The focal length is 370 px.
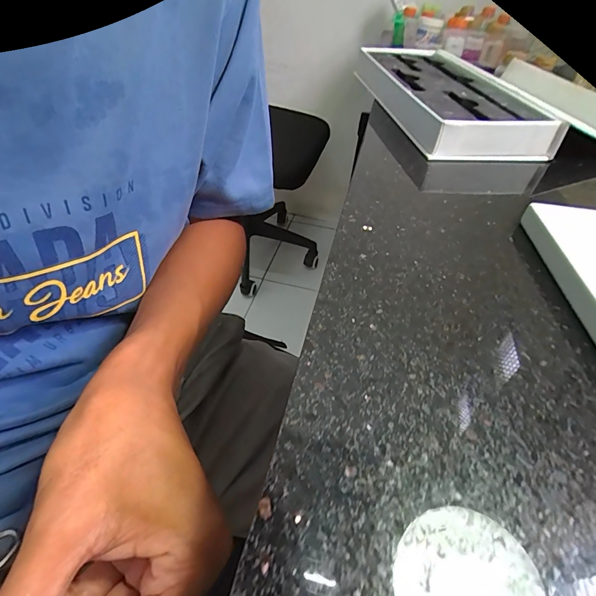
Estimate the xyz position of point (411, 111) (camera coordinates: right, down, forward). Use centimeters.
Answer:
(8.4, -13.8, 27.2)

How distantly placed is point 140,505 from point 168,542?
0.017 m

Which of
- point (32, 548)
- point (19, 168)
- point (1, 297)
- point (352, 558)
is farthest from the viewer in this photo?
point (1, 297)

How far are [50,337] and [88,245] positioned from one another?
8.8 centimetres

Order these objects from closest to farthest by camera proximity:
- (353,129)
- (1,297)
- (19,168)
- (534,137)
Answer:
(19,168) → (1,297) → (534,137) → (353,129)

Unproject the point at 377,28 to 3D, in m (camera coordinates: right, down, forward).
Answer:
(0.247, -0.833, 1.138)

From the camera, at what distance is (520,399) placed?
0.380ft

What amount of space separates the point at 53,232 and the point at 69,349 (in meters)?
0.103

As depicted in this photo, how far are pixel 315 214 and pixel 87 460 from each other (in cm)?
144.0

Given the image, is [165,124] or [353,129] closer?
[165,124]

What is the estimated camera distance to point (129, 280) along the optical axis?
0.261 m

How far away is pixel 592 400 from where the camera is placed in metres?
0.119

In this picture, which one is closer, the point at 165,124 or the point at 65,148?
the point at 65,148

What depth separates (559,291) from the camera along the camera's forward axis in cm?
15.7

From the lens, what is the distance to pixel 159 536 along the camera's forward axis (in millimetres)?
134

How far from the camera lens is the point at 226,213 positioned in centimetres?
33.3

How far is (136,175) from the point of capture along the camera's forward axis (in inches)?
8.84

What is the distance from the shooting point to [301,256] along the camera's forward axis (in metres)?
1.387

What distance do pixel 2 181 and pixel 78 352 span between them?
0.135m

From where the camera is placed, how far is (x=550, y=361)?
12.8 centimetres

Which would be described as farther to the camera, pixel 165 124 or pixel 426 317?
pixel 165 124

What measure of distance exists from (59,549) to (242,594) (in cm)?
8.7

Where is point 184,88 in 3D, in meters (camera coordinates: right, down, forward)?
(-0.068, -0.125, 0.219)
